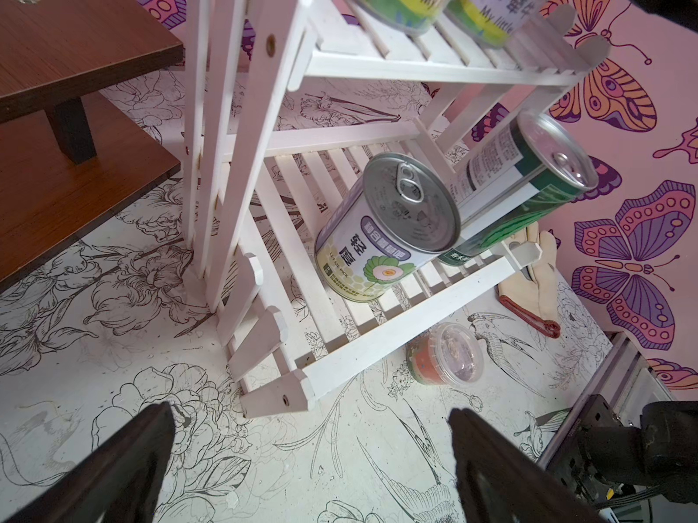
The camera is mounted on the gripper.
Projected onto the approach axis, the distance from the fingertips to the pale-labelled can near (x=527, y=171) comes to fifteen centimetres.
To center on the flower-label can near (x=393, y=224), the arm must translate right.
The flower-label can near (x=393, y=224) sits eighteen centimetres from the camera.
In the wrist camera view, aligning the jaws with the pale-labelled can near (x=527, y=171) takes a move of fifteen centimetres right and four centimetres up.
